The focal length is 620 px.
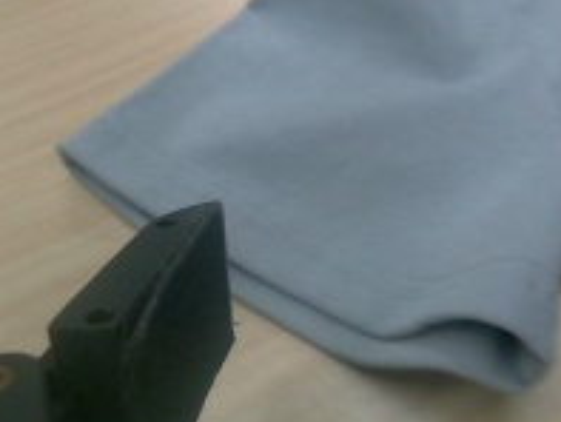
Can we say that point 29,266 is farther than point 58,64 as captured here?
No

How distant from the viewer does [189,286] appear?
86 mm

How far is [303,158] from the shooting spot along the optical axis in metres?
0.172

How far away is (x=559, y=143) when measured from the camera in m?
0.164

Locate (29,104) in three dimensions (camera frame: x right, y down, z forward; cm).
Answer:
(-7.3, -3.2, 19.6)

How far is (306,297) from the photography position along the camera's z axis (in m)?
0.147

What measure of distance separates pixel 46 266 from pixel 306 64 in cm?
9.2

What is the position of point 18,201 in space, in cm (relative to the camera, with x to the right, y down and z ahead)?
(-6.9, -0.3, 17.7)

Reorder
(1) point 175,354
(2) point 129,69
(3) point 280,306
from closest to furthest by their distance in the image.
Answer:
(1) point 175,354, (3) point 280,306, (2) point 129,69

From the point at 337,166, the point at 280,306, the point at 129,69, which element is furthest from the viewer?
the point at 129,69

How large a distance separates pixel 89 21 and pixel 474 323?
0.158 meters

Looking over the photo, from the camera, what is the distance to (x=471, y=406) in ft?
0.428

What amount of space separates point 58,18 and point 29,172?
0.207ft

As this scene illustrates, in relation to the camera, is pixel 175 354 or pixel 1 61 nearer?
pixel 175 354

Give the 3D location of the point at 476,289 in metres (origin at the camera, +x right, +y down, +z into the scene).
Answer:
(0.046, 0.018, 0.139)

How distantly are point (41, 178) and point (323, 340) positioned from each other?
0.302 ft

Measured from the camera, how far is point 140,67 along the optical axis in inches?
7.84

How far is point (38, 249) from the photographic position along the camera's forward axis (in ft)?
0.552

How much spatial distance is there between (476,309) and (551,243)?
32mm

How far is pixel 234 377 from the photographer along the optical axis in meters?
0.142

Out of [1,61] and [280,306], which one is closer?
[280,306]

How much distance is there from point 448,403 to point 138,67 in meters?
0.136

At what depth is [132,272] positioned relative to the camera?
8.0 centimetres
